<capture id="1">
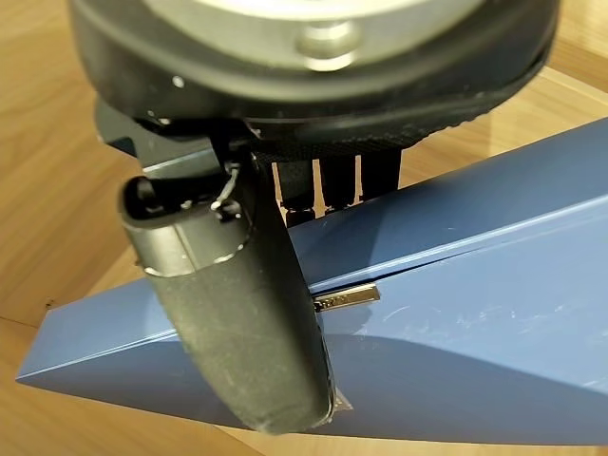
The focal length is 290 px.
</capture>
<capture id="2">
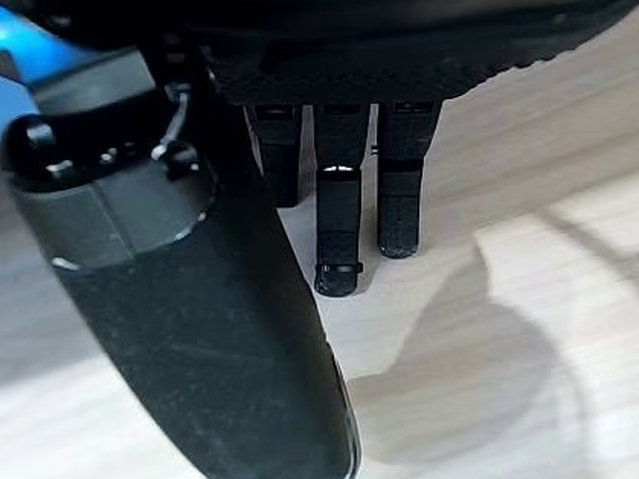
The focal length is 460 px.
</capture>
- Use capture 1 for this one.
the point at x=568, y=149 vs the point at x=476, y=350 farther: The point at x=476, y=350.
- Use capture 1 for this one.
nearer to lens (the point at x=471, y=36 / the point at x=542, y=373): The point at x=471, y=36.
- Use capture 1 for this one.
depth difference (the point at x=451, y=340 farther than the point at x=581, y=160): 2.4 cm.
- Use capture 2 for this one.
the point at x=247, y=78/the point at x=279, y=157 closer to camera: The point at x=247, y=78.
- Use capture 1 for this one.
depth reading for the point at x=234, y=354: 6.3 cm.
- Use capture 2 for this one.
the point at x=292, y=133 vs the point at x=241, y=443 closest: The point at x=241, y=443.
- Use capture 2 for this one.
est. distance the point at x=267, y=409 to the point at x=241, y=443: 0.8 cm.
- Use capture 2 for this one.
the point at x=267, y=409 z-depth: 6.7 cm.
